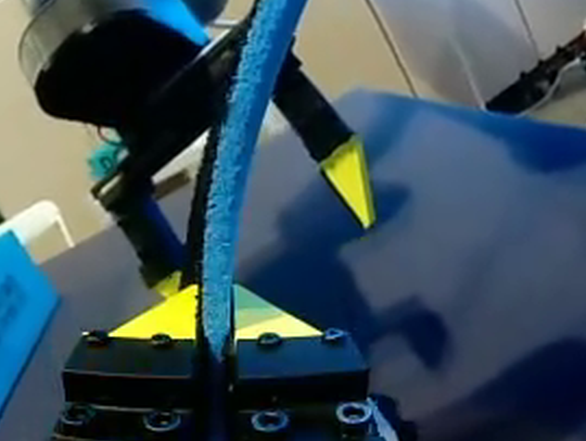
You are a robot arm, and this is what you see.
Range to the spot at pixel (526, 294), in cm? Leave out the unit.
26.0
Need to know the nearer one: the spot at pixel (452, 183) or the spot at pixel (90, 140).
spot at pixel (452, 183)
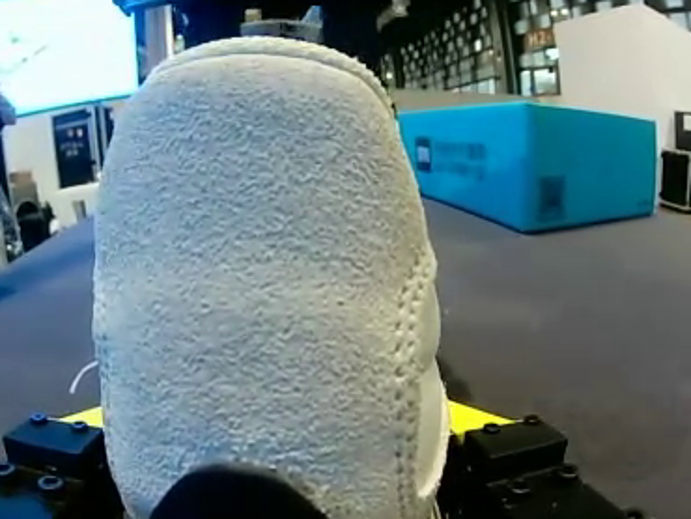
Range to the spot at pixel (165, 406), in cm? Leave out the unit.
5.4
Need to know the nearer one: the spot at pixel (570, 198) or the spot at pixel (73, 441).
spot at pixel (73, 441)
